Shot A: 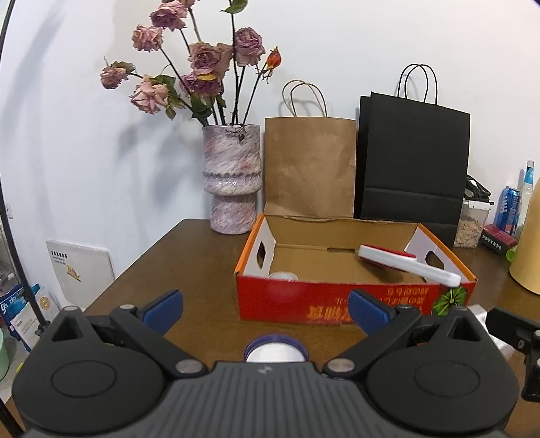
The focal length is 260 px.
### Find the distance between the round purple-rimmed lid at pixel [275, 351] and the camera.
The round purple-rimmed lid at pixel [275, 351] is at a depth of 26.0 centimeters.

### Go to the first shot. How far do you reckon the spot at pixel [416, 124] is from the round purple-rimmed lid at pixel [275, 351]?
Going straight from the spot at pixel [416, 124] to the round purple-rimmed lid at pixel [275, 351] covers 48.9 centimeters.

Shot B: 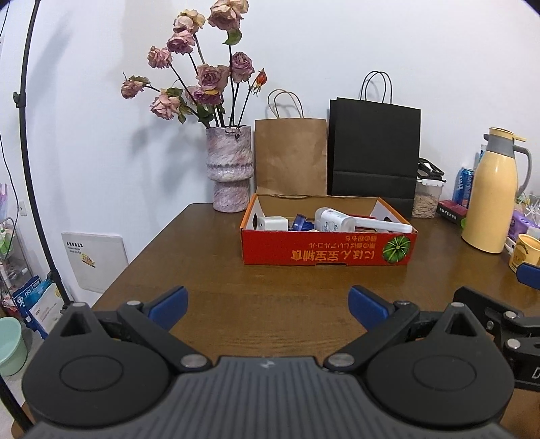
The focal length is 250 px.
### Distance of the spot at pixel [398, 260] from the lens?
The z-distance from the camera to the spot at pixel [398, 260] is 43.1 centimeters.

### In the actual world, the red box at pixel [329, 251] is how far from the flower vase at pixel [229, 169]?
The 3D distance between the red box at pixel [329, 251] and the flower vase at pixel [229, 169] comes to 35.2 centimeters.

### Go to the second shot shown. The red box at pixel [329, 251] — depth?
The camera's distance to the red box at pixel [329, 251] comes out to 43.1 centimeters.

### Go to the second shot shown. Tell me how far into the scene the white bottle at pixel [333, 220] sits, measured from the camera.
The white bottle at pixel [333, 220] has a depth from the camera of 49.6 centimeters.

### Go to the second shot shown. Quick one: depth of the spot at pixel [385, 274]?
The spot at pixel [385, 274] is at a depth of 41.1 centimeters.

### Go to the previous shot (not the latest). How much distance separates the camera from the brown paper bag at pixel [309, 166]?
Relative to the camera, the brown paper bag at pixel [309, 166] sits at a depth of 54.6 centimeters.

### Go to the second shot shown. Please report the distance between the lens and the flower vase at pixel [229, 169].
In camera coordinates, the flower vase at pixel [229, 169] has a depth of 64.0 centimeters.

